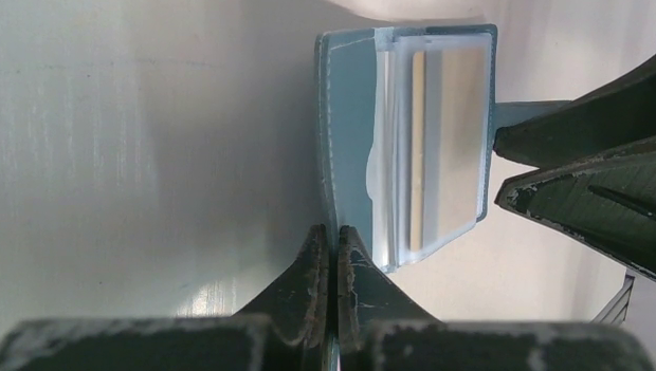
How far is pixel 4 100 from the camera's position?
94mm

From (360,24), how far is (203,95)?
0.226ft

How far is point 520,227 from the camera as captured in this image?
1.044 ft

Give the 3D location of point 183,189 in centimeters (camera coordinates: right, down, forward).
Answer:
(-4.0, 0.1, 12.6)

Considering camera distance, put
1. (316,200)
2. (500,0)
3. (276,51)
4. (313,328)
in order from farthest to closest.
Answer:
(500,0)
(316,200)
(276,51)
(313,328)

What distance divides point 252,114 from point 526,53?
8.07 inches

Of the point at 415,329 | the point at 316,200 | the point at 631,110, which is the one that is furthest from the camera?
the point at 631,110

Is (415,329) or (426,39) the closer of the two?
(415,329)

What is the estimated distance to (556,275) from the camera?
0.41 metres

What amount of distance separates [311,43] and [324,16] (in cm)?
1.1

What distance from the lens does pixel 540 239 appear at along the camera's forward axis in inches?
14.01

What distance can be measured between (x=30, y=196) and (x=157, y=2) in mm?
54

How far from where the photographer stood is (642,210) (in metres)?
0.17

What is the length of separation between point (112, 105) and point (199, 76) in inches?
0.95

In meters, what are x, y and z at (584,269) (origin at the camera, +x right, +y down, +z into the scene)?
(0.279, 0.091, 0.485)

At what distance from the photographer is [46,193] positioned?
10.2 cm

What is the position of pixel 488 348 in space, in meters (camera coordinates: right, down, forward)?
(0.012, 0.012, 0.033)

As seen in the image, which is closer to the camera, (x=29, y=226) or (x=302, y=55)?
(x=29, y=226)

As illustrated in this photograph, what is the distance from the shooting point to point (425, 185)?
7.73 inches

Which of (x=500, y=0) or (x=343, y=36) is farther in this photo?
(x=500, y=0)

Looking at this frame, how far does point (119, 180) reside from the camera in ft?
0.37

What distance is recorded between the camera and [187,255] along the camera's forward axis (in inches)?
5.15

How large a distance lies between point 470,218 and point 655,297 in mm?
674
